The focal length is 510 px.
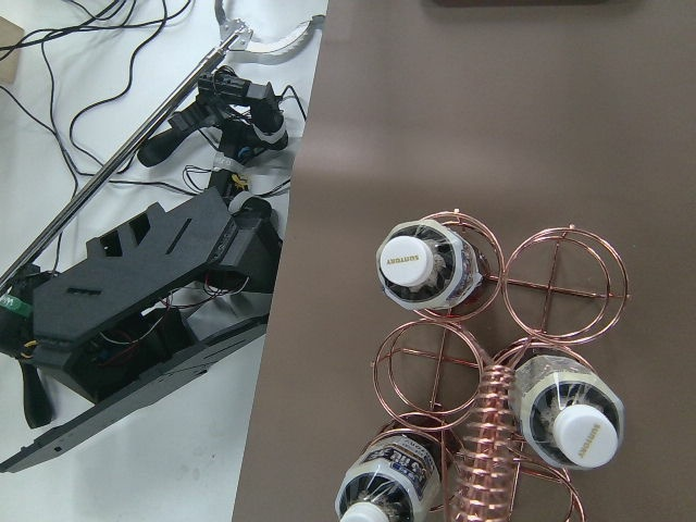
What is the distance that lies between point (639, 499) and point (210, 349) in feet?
1.44

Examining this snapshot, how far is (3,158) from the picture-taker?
0.82 m

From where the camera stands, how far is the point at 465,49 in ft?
1.70

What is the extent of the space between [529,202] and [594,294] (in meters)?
0.10

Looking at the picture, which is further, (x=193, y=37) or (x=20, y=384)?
(x=20, y=384)

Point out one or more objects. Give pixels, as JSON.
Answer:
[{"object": "twisted handle", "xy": [491, 435]}]

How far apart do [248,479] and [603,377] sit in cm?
37.8

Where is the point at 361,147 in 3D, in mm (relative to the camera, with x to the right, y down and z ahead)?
(14, -125, 542)

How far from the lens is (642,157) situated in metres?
0.47

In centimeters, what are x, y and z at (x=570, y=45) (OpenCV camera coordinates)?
(21.6, -21.3, 49.2)

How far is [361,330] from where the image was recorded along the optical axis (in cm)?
53.0

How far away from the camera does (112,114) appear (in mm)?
766

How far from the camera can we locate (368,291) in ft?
1.74

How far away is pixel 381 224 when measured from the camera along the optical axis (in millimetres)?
531

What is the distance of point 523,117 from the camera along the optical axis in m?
0.50

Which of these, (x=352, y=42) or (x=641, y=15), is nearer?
(x=641, y=15)
